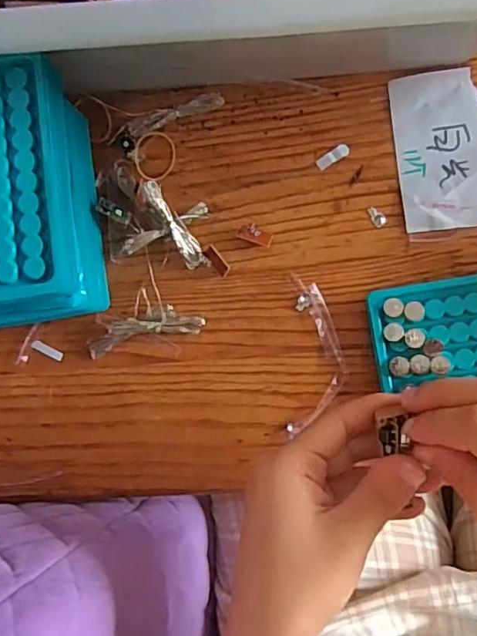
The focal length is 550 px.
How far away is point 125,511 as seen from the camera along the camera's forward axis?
0.35m

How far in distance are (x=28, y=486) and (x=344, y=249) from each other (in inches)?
9.99

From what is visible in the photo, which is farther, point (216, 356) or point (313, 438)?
point (216, 356)

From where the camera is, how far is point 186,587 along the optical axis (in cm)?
35.0

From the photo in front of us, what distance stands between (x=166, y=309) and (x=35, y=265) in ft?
0.29

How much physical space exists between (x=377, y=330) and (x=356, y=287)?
31 millimetres

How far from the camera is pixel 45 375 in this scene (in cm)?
36.6

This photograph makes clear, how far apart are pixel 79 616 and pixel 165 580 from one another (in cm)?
8.6

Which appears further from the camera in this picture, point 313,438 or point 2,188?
point 2,188

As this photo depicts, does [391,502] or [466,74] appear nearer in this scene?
[391,502]

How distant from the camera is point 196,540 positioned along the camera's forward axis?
14.50 inches

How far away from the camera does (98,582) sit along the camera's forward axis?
27.3 centimetres

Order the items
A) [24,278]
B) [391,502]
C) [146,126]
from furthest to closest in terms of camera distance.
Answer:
1. [146,126]
2. [24,278]
3. [391,502]

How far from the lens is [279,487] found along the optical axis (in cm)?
23.9

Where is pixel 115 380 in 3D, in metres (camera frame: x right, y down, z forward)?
(-0.080, 0.040, 0.361)

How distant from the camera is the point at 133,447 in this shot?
1.173 ft

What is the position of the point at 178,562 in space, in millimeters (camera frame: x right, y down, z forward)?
(-37, 151, 346)

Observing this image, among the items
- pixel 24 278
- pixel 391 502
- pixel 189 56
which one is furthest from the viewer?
pixel 189 56

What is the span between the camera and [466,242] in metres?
0.33

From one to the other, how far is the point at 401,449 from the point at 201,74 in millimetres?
243

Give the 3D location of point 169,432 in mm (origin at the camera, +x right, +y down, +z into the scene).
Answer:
(-44, 73, 353)

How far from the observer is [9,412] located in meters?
0.37

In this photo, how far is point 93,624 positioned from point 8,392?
16.6 cm
